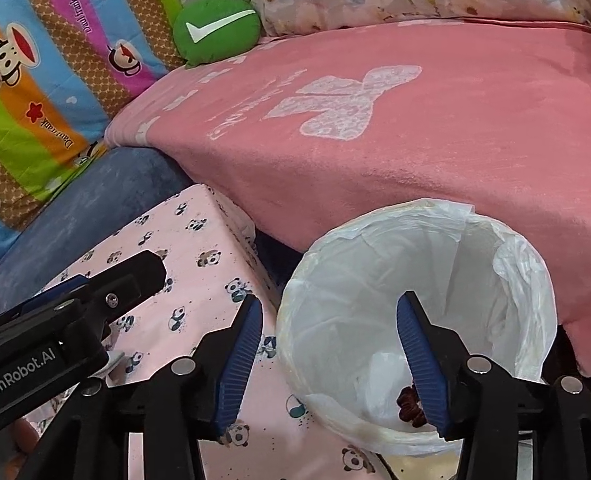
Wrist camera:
1. The dark red scrap at 410,403 or the green round cushion at 216,28, which one's closer?
The dark red scrap
2. At what distance from the camera does the pink fleece blanket at 460,143 appear?
~13.8 inches
3. Find how much deeper the spot at 90,137 is than the white plastic bag at 380,283 in this image.
~21.5 inches
4. Is the camera more than 12 inches away from the spot at 532,29? Yes or no?
Yes
5. Is the distance from the camera to the spot at 561,153 smaller than the distance from the camera to the spot at 369,105? Yes or no?
Yes
6. Tell me the distance from the viewpoint to the spot at 482,144.
~13.1 inches
7. Estimate the camera's range to the spot at 118,334.
~14.9 inches
